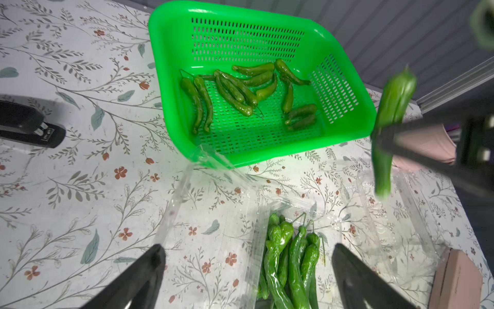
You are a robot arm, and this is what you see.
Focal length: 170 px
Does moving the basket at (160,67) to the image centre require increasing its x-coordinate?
yes
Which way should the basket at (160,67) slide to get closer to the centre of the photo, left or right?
right
